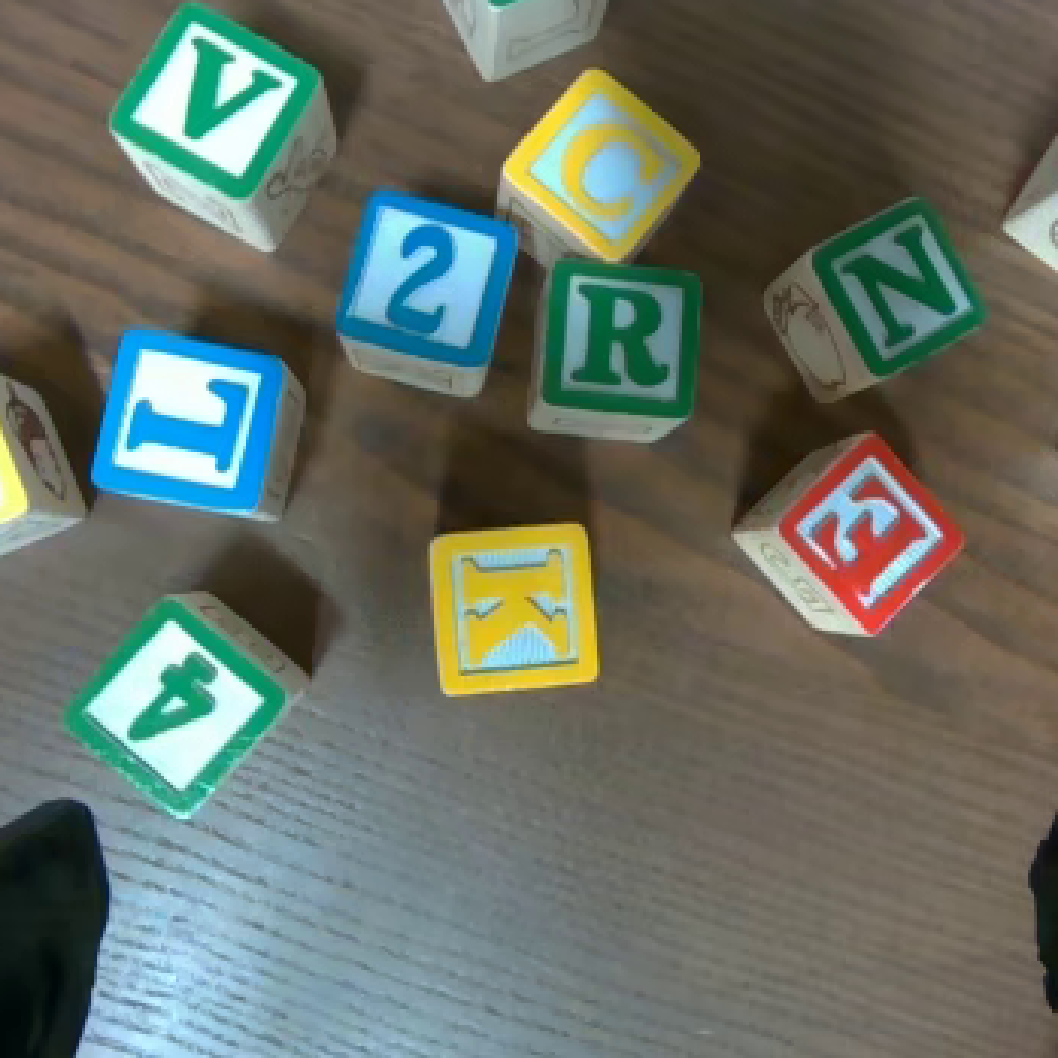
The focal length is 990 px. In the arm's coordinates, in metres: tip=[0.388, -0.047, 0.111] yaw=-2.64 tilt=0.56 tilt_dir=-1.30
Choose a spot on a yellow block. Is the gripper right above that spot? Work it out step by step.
Yellow block: pixel (510, 574)
Where the gripper would land: (478, 718)
Offset right in the picture ≈ 0.003 m
Offset up in the picture ≈ 0.031 m
Picture right, in the arm's axes = (cos(yaw), sin(yaw)) = (cos(-2.64), sin(-2.64)) = (-0.877, -0.481)
Picture up, in the arm's axes = (-sin(yaw), cos(yaw)) = (0.481, -0.877)
Move = offset right × picture right + offset up × picture up = 0.003 × (-0.877, -0.481) + 0.031 × (0.481, -0.877) = (0.012, -0.029) m
New position = tip + move = (0.388, -0.047) + (0.012, -0.029) = (0.400, -0.076) m
Length of the move = √(0.012² + (-0.029)²) = 0.031 m
Lined up (within 0.02 m)? 0.031 ≥ 0.02, so no
